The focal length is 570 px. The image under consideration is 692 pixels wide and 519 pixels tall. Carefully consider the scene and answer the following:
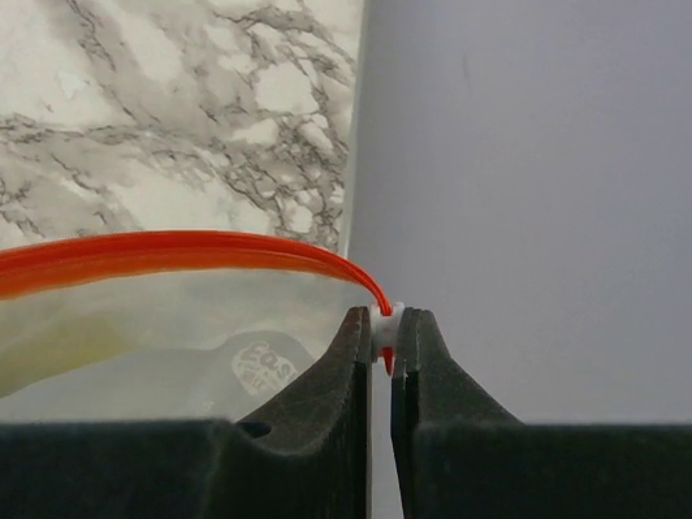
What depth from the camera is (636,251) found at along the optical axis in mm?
349

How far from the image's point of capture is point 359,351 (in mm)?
109

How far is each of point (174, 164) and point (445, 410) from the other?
0.33m

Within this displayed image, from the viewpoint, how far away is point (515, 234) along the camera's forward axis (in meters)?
0.41

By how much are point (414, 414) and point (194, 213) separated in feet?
1.06

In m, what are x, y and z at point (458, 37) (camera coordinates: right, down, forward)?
(0.096, -0.189, 0.467)

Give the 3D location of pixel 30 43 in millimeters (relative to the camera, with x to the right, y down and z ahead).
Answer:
(-163, -113, 312)

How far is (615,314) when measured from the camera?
14.01 inches

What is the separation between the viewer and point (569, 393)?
0.38 m

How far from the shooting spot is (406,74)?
0.50m

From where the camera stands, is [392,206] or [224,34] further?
[392,206]

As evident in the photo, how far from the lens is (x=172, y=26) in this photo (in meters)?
0.37

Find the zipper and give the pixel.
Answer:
[99, 259]

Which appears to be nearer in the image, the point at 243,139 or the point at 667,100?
the point at 667,100

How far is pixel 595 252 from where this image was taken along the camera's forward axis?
36.9cm

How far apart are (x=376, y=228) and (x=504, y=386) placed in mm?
175

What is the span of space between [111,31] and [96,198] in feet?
0.32

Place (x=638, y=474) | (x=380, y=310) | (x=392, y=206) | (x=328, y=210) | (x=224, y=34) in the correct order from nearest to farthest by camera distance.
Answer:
1. (x=638, y=474)
2. (x=380, y=310)
3. (x=224, y=34)
4. (x=328, y=210)
5. (x=392, y=206)
